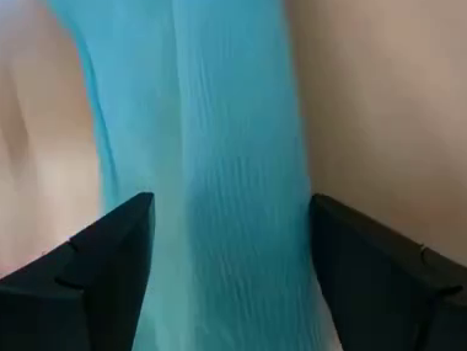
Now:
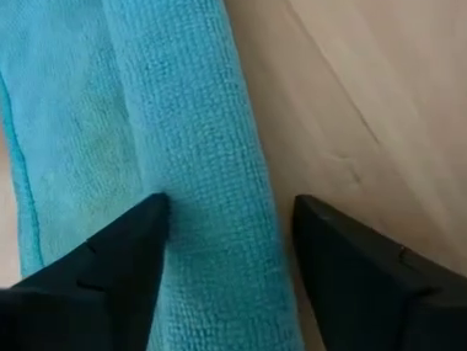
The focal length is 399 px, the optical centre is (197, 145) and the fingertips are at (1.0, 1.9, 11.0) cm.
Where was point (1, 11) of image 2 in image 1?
[94, 10]
